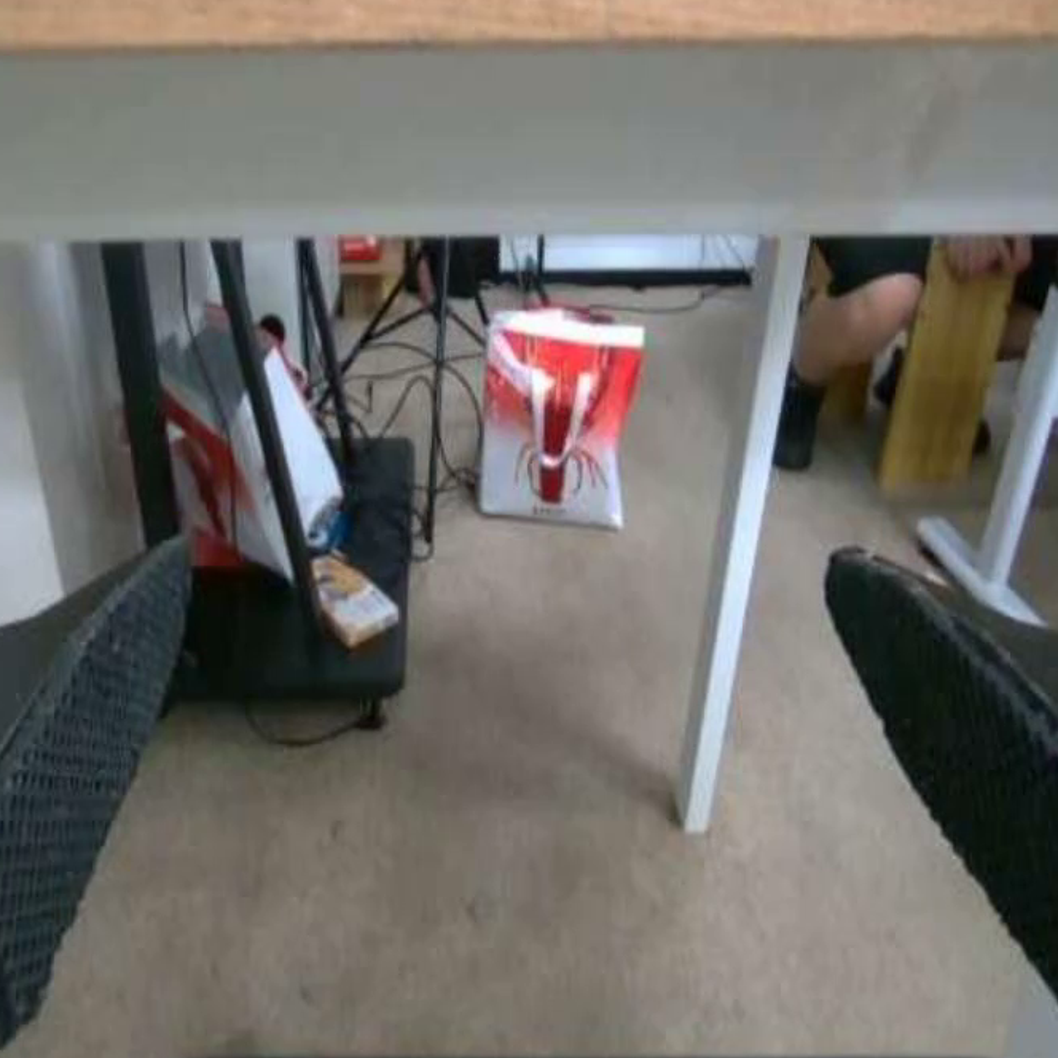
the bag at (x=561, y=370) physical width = 0.26 metres
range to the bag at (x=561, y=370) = 1.46 metres
